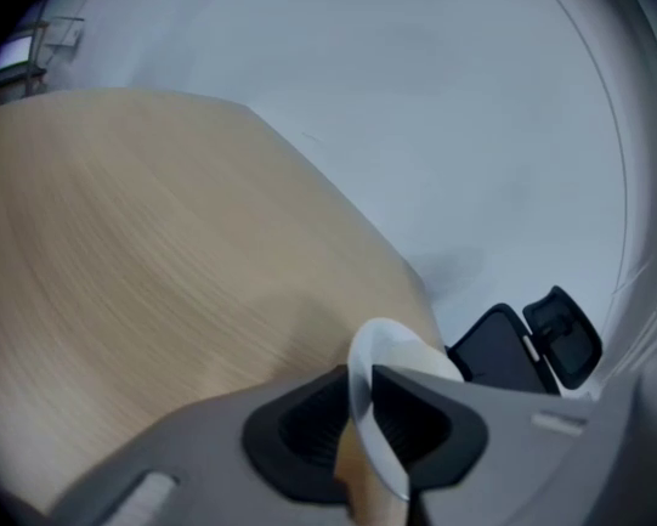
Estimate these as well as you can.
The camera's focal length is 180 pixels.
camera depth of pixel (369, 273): 37.1 centimetres.
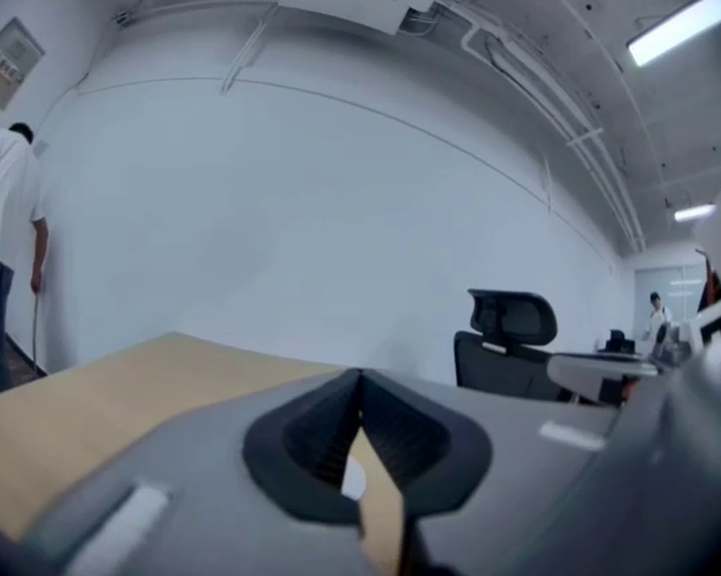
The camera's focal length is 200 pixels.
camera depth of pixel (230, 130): 72.1 centimetres.
